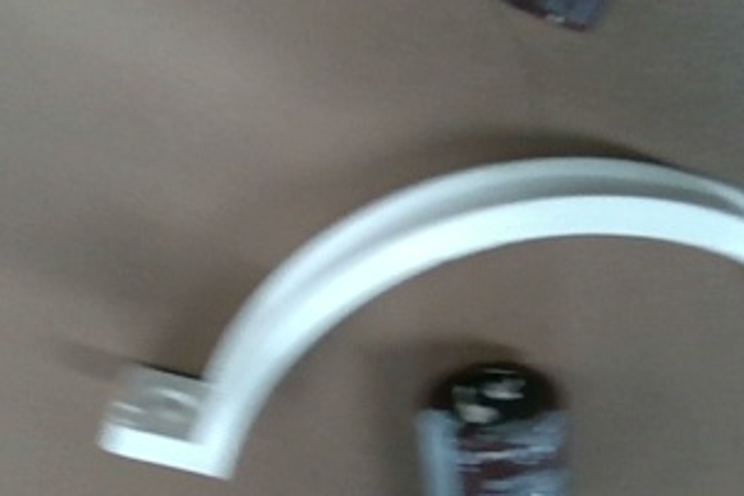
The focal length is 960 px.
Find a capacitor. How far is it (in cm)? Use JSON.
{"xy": [494, 423], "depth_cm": 19.7}
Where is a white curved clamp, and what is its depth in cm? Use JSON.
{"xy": [168, 418], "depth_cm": 20.7}
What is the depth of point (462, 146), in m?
0.190
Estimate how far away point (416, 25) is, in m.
0.178
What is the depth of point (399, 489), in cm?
23.6
